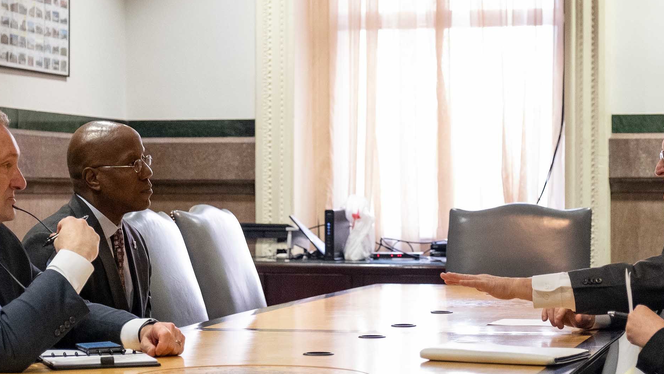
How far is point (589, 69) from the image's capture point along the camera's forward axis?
17.7 ft

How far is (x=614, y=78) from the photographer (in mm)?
5405

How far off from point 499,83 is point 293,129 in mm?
1189

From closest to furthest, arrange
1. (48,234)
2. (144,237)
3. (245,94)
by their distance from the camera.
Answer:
1. (48,234)
2. (144,237)
3. (245,94)

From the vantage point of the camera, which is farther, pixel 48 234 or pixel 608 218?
pixel 608 218

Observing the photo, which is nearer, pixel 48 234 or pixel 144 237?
pixel 48 234

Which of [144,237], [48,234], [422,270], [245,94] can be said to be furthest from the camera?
[245,94]

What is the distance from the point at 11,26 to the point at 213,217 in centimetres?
182

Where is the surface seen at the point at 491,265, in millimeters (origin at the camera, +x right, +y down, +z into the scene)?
(678, 333, 4297)

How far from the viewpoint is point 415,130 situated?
575cm

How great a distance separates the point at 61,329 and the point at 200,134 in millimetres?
3963

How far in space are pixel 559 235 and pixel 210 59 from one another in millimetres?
2574

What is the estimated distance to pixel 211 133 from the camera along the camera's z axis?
19.6 ft

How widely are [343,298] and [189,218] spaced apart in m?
0.63

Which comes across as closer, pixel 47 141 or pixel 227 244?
pixel 227 244

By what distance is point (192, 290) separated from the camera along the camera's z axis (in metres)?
3.45

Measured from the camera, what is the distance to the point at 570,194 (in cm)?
546

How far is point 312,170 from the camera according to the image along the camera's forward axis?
5.97m

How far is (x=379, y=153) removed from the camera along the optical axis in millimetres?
5814

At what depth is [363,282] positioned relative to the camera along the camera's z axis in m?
5.12

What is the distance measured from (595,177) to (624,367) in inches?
122

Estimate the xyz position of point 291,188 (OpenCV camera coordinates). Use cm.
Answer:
(-23, 1, 580)

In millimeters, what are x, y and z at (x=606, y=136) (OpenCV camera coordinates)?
(1465, -266, 5387)
